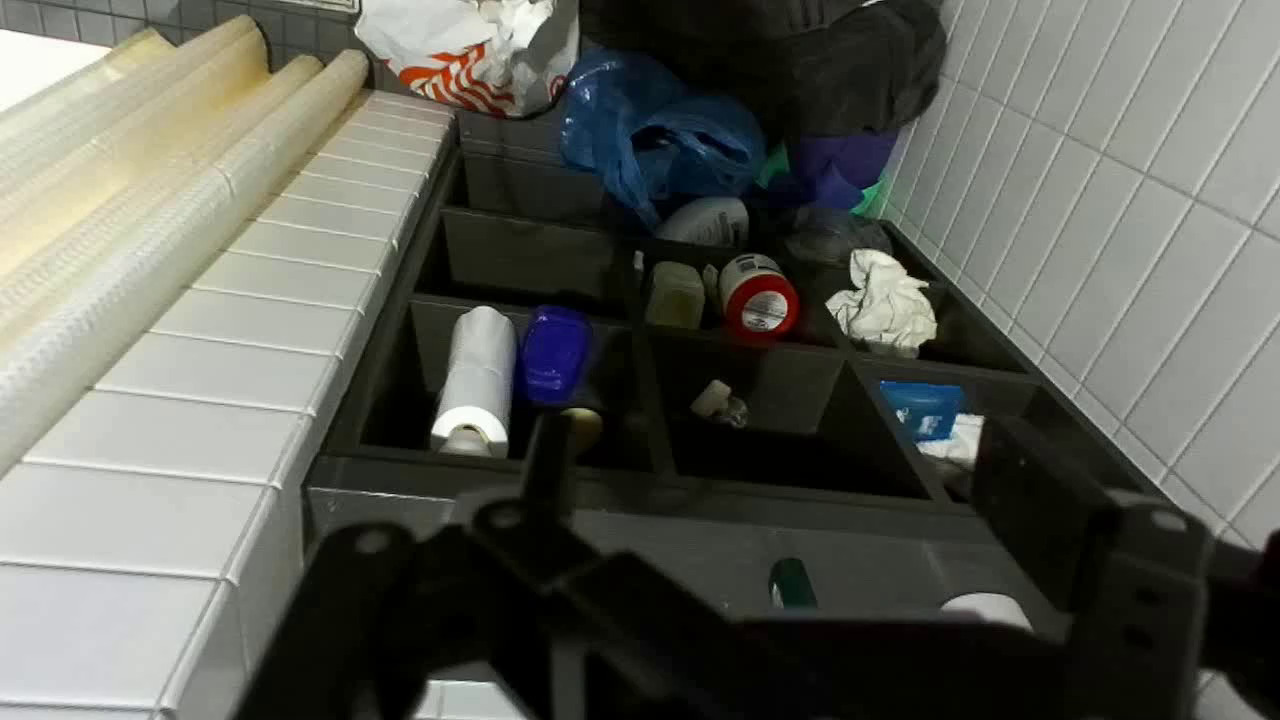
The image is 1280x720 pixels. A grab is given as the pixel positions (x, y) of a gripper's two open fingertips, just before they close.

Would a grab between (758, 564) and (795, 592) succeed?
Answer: Yes

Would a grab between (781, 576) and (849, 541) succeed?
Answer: No

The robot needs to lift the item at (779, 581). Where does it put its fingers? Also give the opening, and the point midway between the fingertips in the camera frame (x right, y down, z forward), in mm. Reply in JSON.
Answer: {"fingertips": [[761, 578], [811, 568]], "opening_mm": 40, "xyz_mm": [115, 169, 582]}

